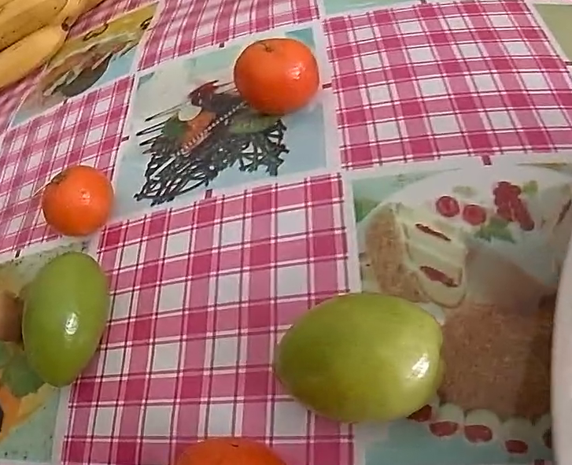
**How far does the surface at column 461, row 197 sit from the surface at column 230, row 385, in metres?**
0.116 m

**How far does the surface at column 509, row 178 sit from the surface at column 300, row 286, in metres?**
0.097 m

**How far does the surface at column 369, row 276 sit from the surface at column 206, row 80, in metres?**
0.164 m

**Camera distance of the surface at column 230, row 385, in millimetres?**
169 mm

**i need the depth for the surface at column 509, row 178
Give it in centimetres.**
18.2 cm

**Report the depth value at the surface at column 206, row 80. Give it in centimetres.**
27.6 cm

